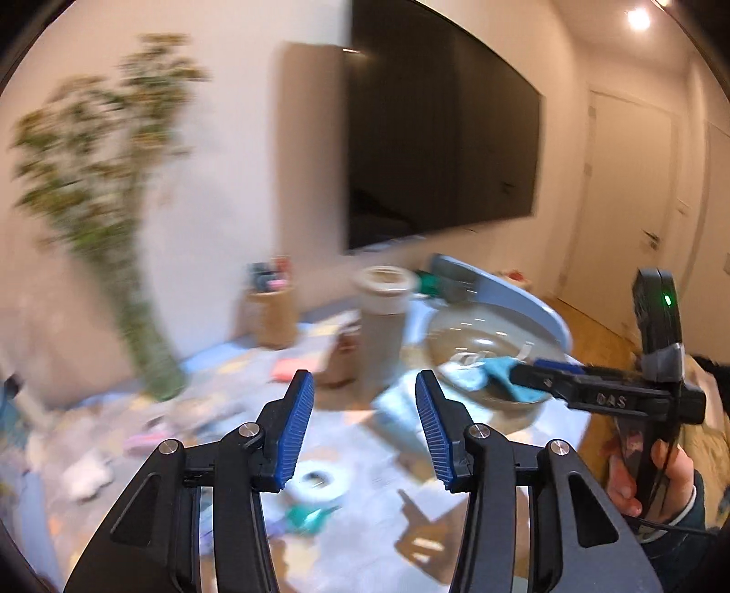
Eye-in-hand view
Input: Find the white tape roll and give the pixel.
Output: column 320, row 479
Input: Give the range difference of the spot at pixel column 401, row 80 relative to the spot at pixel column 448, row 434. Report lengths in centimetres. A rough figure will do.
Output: 32 centimetres
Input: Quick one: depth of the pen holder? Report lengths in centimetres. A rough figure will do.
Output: 46 centimetres
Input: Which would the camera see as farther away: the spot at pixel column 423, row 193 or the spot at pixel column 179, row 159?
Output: the spot at pixel column 423, row 193
